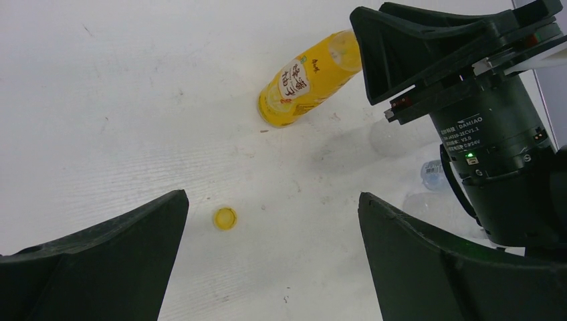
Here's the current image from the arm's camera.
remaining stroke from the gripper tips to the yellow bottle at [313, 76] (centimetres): 17
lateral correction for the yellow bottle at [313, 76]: right
